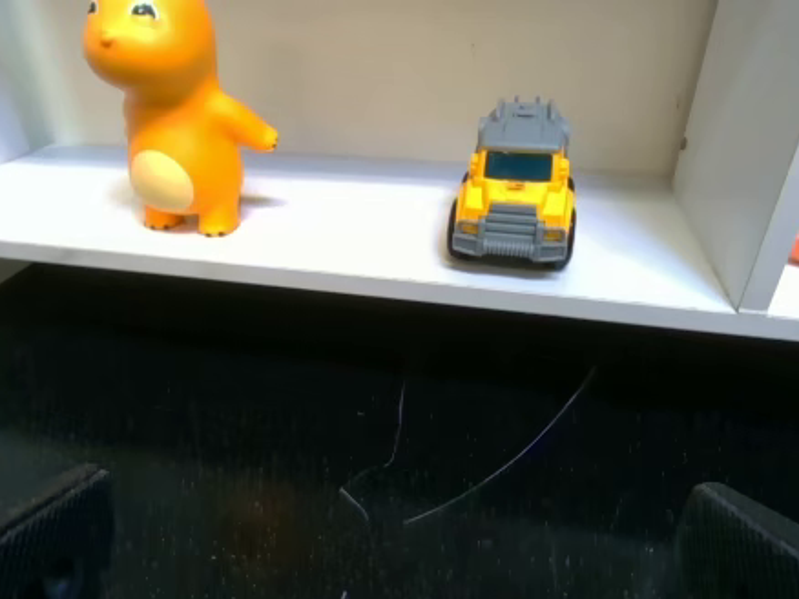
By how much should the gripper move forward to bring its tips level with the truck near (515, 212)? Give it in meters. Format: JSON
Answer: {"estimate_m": 0.209}
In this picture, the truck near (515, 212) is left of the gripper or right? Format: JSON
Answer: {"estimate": "right"}
